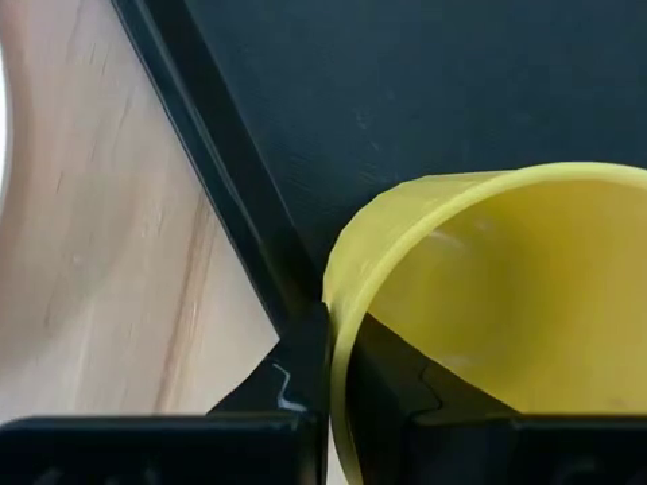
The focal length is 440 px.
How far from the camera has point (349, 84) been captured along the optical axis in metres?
0.182

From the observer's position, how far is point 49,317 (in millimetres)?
169

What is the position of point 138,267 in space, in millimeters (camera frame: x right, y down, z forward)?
(-75, 10, 172)

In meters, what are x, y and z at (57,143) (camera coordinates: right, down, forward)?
(-0.105, -0.039, 0.165)

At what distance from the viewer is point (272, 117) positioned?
17.8cm

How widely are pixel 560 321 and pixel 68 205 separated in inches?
7.12

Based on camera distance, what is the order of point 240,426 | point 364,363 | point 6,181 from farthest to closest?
point 6,181 → point 364,363 → point 240,426

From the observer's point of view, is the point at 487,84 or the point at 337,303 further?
the point at 487,84

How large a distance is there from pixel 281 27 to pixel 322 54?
0.78 inches

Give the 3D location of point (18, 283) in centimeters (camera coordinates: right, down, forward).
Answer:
(-12.3, 1.7, 16.6)

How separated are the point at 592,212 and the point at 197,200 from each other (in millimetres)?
132

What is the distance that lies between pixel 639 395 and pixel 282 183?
0.133 metres

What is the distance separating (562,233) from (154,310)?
148mm

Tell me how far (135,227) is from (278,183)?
0.060 meters

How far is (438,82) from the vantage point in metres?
0.187

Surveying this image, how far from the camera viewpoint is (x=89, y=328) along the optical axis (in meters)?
0.172

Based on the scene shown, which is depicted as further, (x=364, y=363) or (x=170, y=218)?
(x=170, y=218)

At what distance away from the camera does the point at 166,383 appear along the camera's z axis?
0.582ft

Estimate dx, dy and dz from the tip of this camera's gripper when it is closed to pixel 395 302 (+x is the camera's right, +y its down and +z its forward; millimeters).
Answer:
(25, 3, 62)

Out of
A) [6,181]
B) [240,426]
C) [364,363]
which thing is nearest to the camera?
[240,426]

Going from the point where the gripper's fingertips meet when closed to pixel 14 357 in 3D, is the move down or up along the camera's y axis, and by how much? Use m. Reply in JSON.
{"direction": "down", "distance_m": 0.027}

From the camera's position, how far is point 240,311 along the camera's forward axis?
0.586ft

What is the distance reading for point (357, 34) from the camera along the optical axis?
0.593ft

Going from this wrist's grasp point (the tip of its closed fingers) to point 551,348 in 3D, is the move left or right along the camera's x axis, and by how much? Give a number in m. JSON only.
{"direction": "right", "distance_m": 0.067}

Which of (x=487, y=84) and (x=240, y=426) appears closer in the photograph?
(x=240, y=426)

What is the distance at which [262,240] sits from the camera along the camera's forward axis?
16.2cm

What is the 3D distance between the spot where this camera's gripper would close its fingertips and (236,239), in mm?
64
